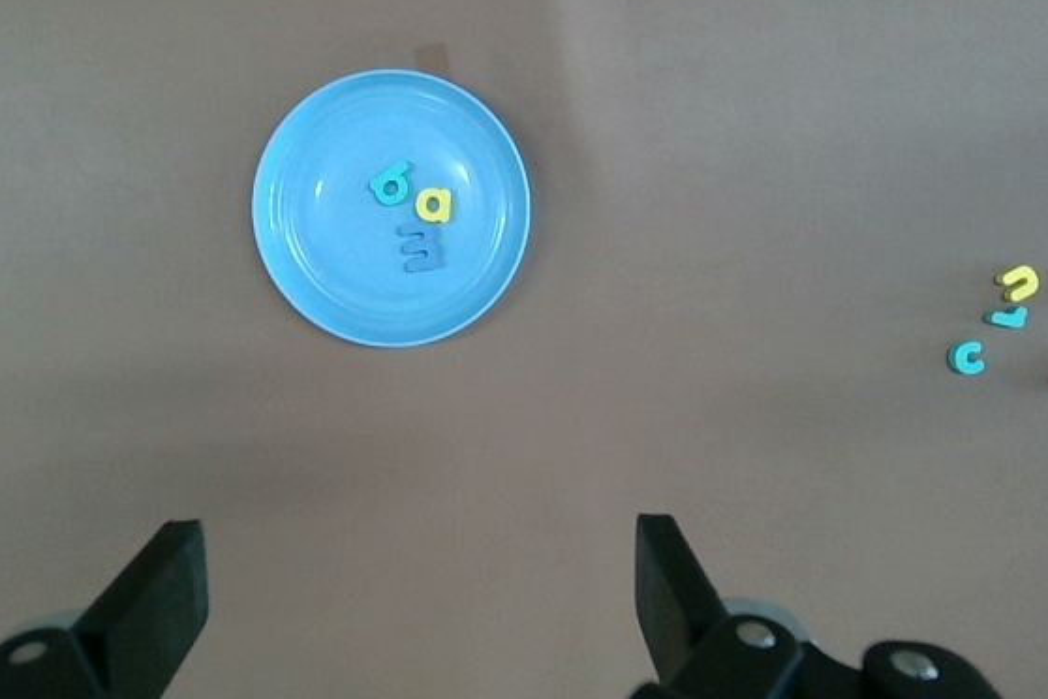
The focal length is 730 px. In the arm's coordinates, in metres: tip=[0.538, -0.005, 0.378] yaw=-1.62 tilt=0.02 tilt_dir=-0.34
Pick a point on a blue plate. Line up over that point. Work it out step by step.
Blue plate: pixel (374, 284)
Going straight down, the gripper lands at: (454, 305)
Offset right in the picture ≈ -0.059 m
Offset up in the picture ≈ 0.017 m
Picture right, in the arm's axes = (cos(yaw), sin(yaw)) = (cos(-1.62), sin(-1.62)) = (-0.049, -0.999)
Picture up, in the arm's axes = (-sin(yaw), cos(yaw)) = (0.999, -0.049)
Move = offset right · picture right + offset up · picture up = -0.059 · (-0.049, -0.999) + 0.017 · (0.999, -0.049) = (0.020, 0.058) m
Target = tip + move = (0.538, -0.005) + (0.020, 0.058) = (0.558, 0.053) m
Length of the move = √(0.020² + 0.058²) = 0.061 m
Already lined up (within 0.02 m)? 0.061 ≥ 0.02, so no
